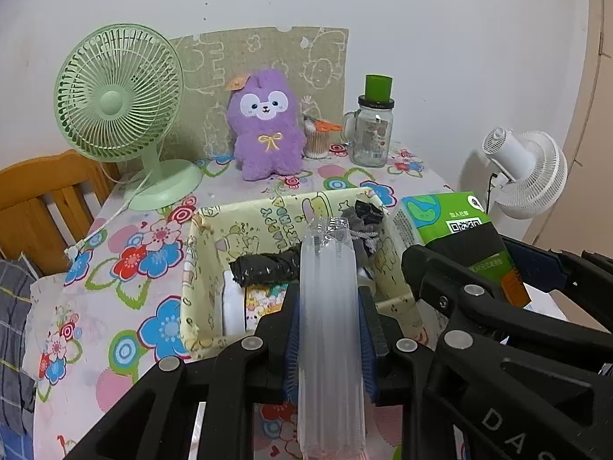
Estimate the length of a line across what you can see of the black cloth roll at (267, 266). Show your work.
Actual span ≈ 2.9 cm
Edges: (265, 254), (271, 284)
Apparent span = √((271 − 265)² + (284 − 254)²) = 31 px
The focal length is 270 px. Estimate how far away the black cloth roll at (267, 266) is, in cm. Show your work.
Distance from the camera = focal length × actual span / apparent span = 270 × 2.9 / 31 = 25.3 cm
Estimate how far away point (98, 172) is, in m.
0.454
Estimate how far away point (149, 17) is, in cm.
34.3
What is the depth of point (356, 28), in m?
0.487
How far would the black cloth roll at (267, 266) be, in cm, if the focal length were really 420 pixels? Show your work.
Distance from the camera = focal length × actual span / apparent span = 420 × 2.9 / 31 = 39.3 cm
